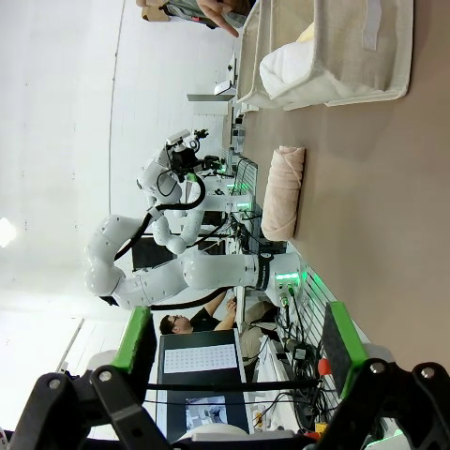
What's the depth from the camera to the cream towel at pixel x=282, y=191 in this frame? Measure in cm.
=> ~73.6 cm.
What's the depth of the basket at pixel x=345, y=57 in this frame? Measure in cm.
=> ~33.6 cm.
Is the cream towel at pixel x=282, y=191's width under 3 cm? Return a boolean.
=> False
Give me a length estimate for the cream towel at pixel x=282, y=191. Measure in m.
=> ~0.210 m.
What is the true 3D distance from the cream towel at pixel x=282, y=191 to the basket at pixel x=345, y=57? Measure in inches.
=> ~16.4 in.
